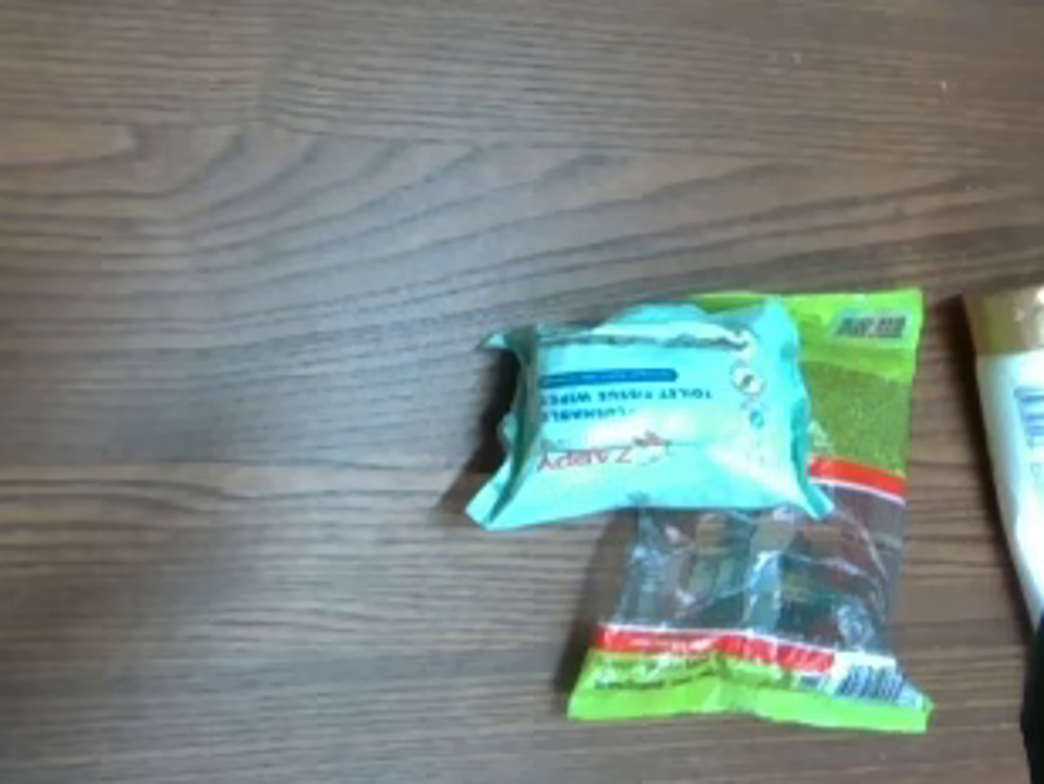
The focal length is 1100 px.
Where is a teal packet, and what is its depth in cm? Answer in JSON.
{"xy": [653, 420], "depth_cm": 38.7}
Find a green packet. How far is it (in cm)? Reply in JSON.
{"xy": [744, 630], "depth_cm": 40.6}
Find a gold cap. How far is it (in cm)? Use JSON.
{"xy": [1028, 319], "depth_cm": 44.5}
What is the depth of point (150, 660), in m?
0.383
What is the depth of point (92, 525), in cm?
38.5
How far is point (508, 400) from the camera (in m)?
0.426
